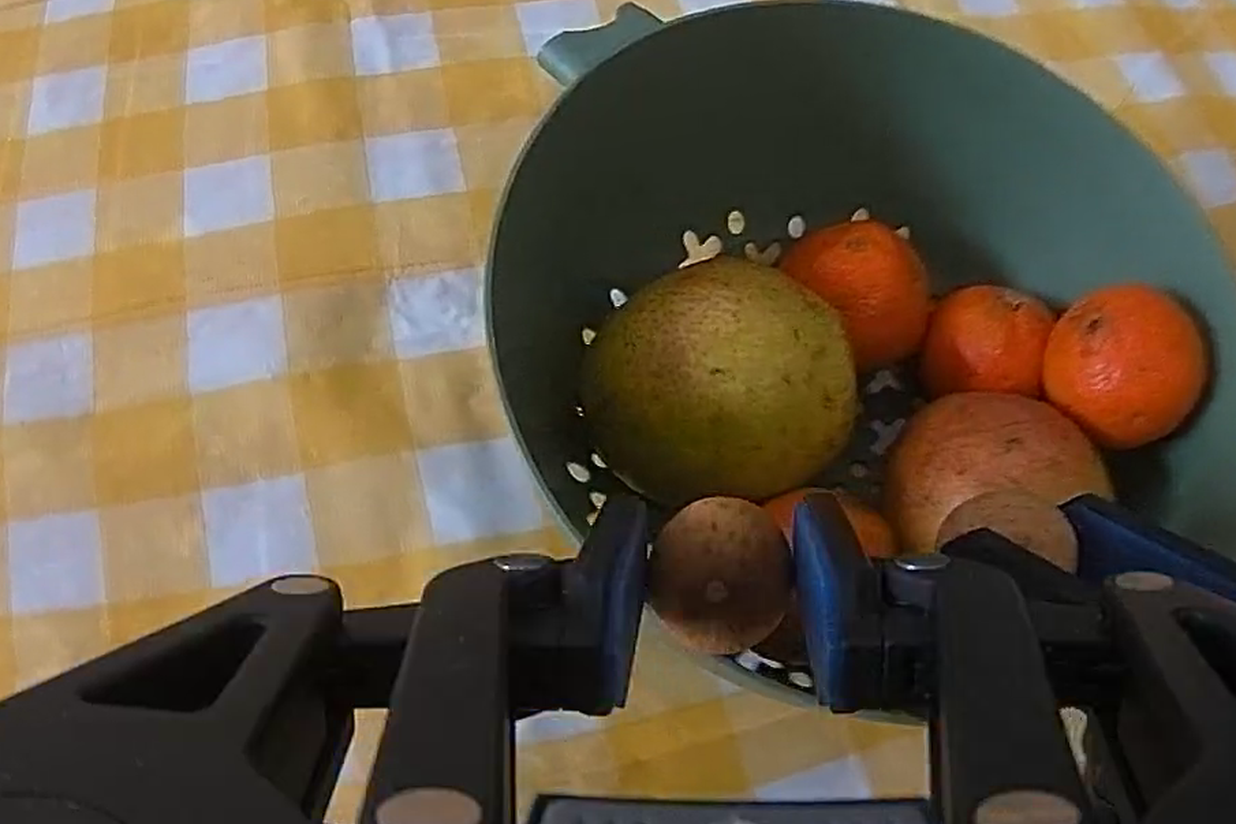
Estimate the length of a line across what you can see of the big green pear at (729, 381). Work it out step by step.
Physical size: about 6.7 cm
Endpoints: (589, 428), (848, 342)
Apparent size = sqrt((848 - 589)^2 + (428 - 342)^2) = 273 px
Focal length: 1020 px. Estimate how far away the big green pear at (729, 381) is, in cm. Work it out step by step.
Depth = focal length * physical size / apparent size = 1020 * 6.7 / 273 = 25.0 cm
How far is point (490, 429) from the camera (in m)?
0.279
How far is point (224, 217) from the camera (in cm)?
29.5
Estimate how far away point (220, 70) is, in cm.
32.7
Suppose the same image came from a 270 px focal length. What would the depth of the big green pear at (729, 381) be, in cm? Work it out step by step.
Depth = focal length * physical size / apparent size = 270 * 6.7 / 273 = 6.6 cm
